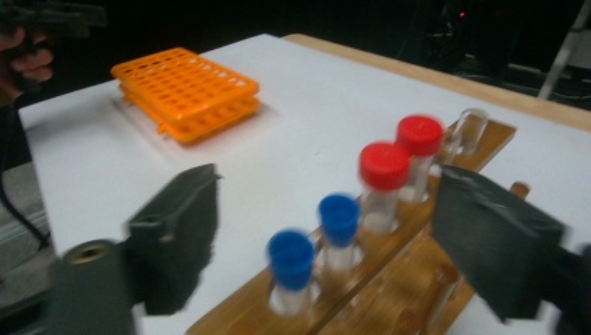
**Relative to the photo, should the blue cap at (339, 210) be pushed down or up so it arrives at the orange rack at (195, 97)?**
Up.

**versus the blue cap at (339, 210), is the orange rack at (195, 97) farther or closer in camera depth?**
Farther.

**To place the orange rack at (195, 97) at the blue cap at (339, 210), which direction across the image would it travel, left or right?**
Right.

**Is the blue cap at (339, 210) over 30 millimeters wide?**
No.

